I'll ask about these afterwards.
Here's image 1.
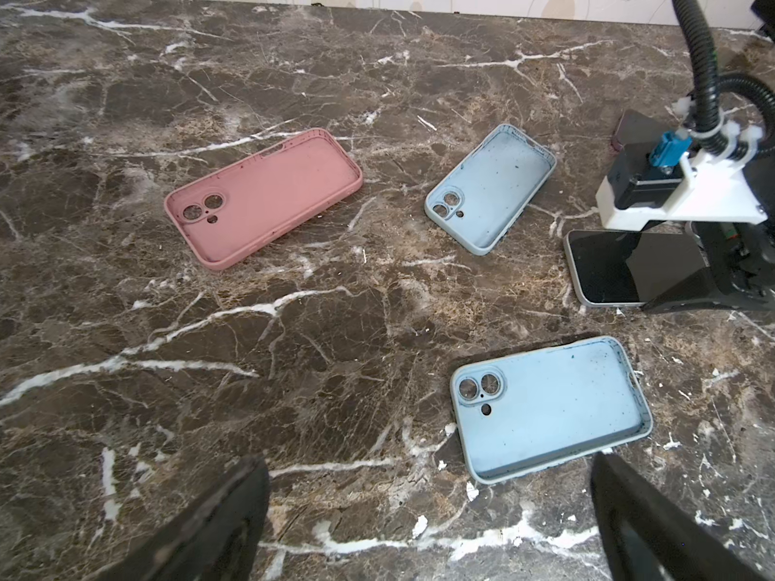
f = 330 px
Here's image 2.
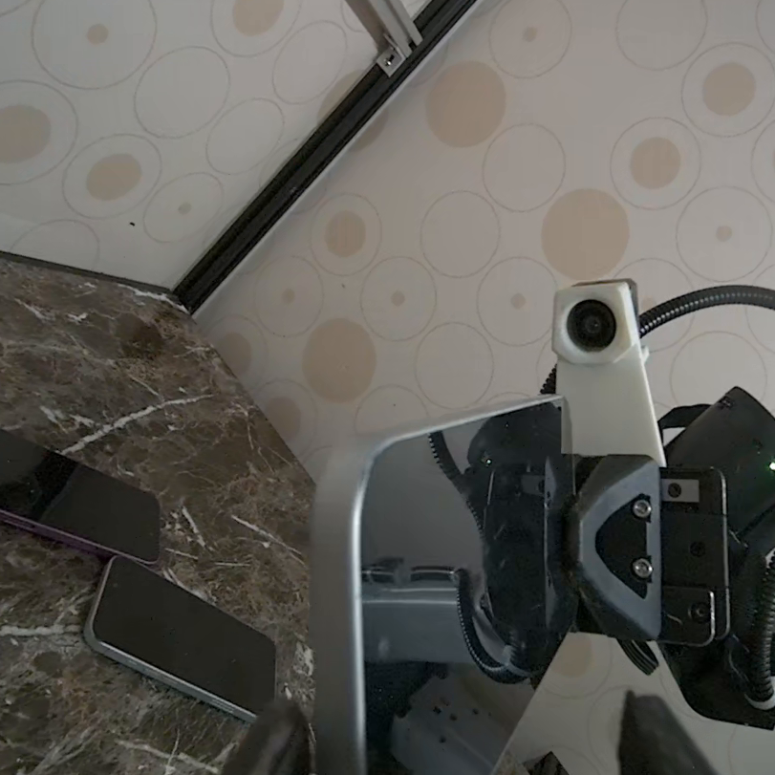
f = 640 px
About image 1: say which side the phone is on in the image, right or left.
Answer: Right
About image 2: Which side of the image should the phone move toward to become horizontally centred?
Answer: Right
